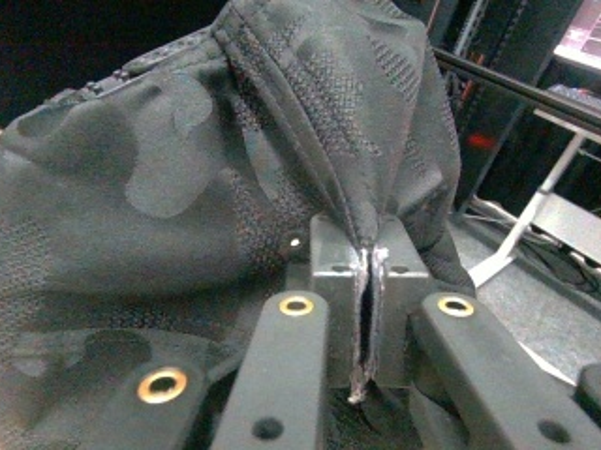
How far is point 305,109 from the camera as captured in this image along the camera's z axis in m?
0.101

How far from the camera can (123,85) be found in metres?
0.122

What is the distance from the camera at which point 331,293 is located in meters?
0.082

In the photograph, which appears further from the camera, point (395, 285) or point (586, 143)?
point (586, 143)

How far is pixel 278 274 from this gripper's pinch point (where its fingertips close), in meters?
0.021

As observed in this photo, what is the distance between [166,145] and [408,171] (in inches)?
3.01

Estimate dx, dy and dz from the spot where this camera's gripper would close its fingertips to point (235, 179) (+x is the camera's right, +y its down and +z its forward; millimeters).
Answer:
(-30, -20, 6)

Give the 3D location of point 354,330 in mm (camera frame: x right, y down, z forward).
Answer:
(11, 22, 84)

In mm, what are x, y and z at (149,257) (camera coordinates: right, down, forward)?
(-39, 8, 105)

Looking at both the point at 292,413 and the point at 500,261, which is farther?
the point at 500,261

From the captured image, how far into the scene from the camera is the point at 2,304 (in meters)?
0.102

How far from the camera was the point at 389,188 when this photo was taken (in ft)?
0.368

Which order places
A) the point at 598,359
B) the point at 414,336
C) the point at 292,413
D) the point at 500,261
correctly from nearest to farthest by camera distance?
the point at 292,413 < the point at 414,336 < the point at 598,359 < the point at 500,261

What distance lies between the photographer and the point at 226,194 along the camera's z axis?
0.117 meters

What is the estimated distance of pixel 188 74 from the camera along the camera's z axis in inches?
4.89

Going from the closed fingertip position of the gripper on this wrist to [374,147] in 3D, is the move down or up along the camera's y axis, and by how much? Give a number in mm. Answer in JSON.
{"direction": "up", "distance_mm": 26}

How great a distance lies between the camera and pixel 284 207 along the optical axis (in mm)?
116

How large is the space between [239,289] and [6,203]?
6.5cm

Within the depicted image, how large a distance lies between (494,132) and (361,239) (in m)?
1.727

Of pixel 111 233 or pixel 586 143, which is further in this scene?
pixel 586 143

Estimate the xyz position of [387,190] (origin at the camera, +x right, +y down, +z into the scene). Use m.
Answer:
(0.023, -0.009, 0.109)

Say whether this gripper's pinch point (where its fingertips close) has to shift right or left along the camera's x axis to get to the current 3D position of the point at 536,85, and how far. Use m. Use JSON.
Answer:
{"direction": "right", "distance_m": 0.812}

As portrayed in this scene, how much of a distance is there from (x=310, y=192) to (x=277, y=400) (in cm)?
6.9

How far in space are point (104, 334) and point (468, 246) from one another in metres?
1.908

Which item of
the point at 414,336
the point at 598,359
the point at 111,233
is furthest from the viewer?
the point at 598,359

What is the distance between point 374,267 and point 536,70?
1.643 meters

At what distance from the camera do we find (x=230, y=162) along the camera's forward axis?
0.120 metres
